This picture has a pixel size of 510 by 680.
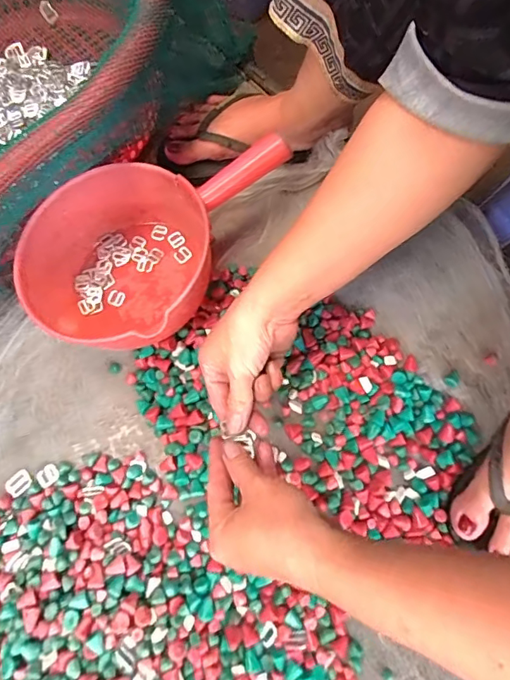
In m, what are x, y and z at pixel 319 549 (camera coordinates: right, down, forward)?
(0.038, 0.119, 0.324)

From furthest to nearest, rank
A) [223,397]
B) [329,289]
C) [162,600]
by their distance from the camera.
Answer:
1. [162,600]
2. [223,397]
3. [329,289]

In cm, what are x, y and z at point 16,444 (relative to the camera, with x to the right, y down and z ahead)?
(-24.6, 9.8, 52.2)

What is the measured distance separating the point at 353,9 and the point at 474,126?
0.454 feet

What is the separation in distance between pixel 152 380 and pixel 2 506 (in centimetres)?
18.5

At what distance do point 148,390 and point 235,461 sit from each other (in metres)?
0.17

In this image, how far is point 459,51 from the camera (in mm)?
228

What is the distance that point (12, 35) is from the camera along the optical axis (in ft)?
1.96

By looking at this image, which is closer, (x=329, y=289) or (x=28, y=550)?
(x=329, y=289)

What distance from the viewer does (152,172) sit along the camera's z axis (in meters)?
0.47

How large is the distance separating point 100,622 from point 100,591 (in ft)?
0.07

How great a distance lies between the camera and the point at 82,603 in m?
0.47

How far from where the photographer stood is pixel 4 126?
563 millimetres

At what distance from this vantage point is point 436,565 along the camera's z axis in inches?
11.97

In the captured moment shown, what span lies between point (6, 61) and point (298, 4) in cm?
44.2

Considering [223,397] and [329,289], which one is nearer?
[329,289]

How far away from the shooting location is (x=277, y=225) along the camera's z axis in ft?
1.75

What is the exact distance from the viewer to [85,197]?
48.6 cm

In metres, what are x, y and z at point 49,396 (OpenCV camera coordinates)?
(-0.219, 0.052, 0.528)

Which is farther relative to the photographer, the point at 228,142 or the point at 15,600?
the point at 228,142

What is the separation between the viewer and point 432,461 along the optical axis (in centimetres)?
51.3

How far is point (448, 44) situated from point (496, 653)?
30.2 cm

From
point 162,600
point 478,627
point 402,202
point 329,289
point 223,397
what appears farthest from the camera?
point 162,600
